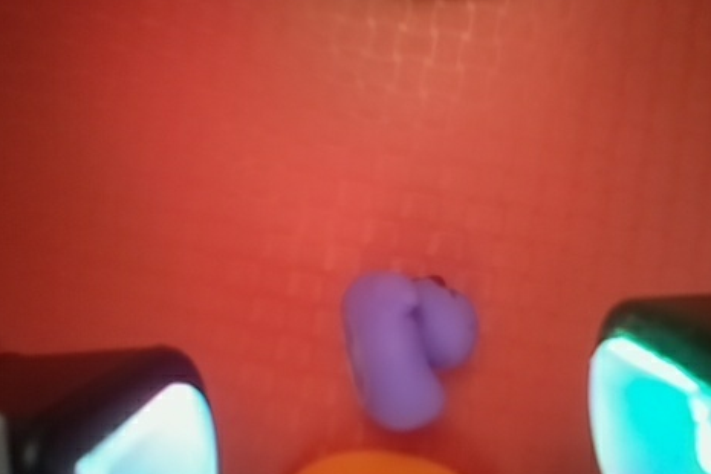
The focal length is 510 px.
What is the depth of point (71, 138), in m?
0.136
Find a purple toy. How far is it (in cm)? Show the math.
Position in the image: (412, 329)
Edges: (409, 280), (409, 428)
Apparent size = 428 − 280 = 148 px
Physical size ≈ 2.9 cm
Distance from the camera = focal length × physical size / apparent size = 510 × 2.9 / 148 = 10.0 cm
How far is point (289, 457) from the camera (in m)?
0.125
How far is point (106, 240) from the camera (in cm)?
13.3
